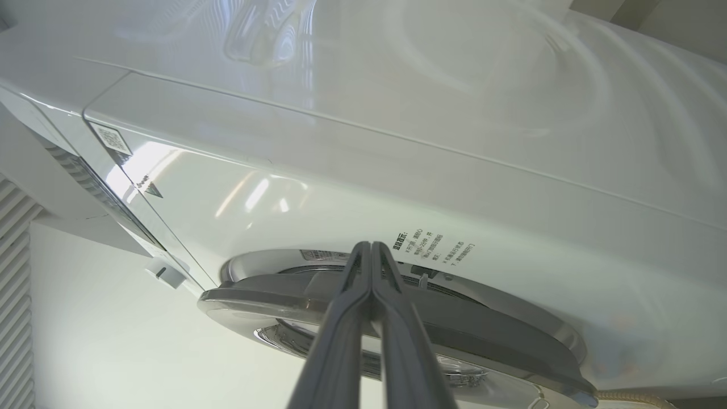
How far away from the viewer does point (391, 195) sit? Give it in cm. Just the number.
13.9
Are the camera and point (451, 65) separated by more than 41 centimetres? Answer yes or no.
No
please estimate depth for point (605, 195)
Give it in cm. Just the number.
15.9
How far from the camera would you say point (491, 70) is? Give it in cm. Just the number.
21.8
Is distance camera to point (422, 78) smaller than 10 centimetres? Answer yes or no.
No
